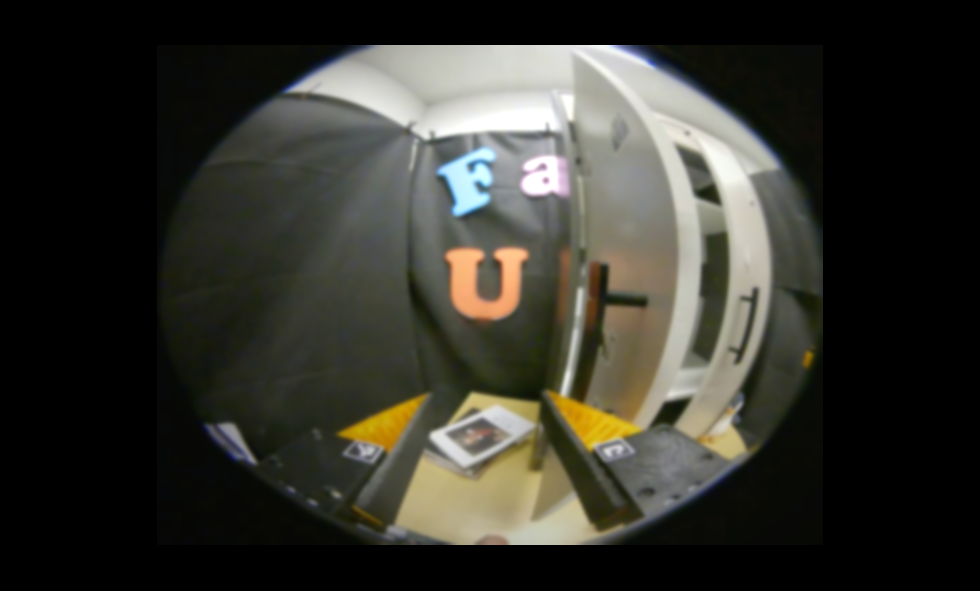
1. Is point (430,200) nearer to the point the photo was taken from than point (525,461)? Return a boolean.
False
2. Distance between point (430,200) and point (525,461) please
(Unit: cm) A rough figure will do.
111 centimeters
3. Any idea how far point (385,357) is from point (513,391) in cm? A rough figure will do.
61 centimeters
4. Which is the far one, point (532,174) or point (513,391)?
Point (513,391)
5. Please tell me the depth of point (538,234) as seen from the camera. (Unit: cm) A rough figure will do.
82 centimeters
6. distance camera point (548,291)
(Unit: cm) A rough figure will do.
86 centimeters
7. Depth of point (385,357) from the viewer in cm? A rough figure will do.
74 centimeters
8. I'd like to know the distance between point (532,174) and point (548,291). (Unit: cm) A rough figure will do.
55 centimeters
